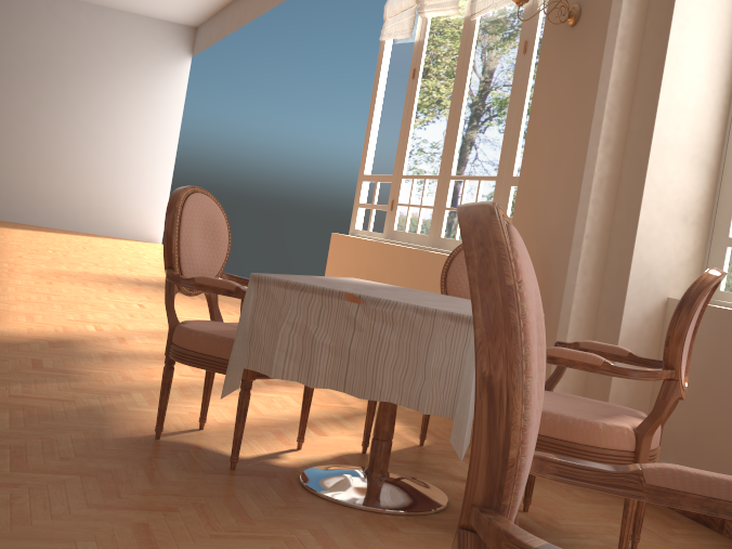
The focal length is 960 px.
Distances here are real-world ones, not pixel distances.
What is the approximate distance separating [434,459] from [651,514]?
2.82 ft

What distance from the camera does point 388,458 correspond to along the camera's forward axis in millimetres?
3275

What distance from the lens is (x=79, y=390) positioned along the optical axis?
4132 mm

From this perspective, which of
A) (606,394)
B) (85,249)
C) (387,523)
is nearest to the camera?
(387,523)

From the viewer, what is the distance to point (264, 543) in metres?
2.61

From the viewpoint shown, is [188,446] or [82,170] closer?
[188,446]

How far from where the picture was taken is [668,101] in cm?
380

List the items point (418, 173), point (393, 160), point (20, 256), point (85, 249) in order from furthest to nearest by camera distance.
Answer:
point (85, 249) > point (20, 256) > point (393, 160) > point (418, 173)

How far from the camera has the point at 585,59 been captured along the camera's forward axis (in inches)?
159

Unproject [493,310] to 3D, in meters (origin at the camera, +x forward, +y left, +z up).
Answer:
(0.95, -0.13, -0.04)

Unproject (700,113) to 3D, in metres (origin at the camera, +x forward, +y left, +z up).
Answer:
(3.86, -1.36, 0.66)

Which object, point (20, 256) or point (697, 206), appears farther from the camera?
point (20, 256)

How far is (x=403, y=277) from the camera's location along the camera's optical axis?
21.1ft

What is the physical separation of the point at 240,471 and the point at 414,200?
384 cm

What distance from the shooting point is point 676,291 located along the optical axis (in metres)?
3.90

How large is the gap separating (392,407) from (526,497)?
0.57 metres

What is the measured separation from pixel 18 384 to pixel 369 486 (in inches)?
67.6

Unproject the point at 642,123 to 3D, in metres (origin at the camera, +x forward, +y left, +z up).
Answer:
(3.86, -1.12, 0.61)

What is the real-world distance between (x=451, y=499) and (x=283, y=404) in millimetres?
1387

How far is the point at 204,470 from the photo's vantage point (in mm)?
3212

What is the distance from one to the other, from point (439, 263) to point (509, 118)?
3.24 feet

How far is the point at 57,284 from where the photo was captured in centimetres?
811

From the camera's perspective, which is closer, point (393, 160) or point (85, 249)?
point (393, 160)
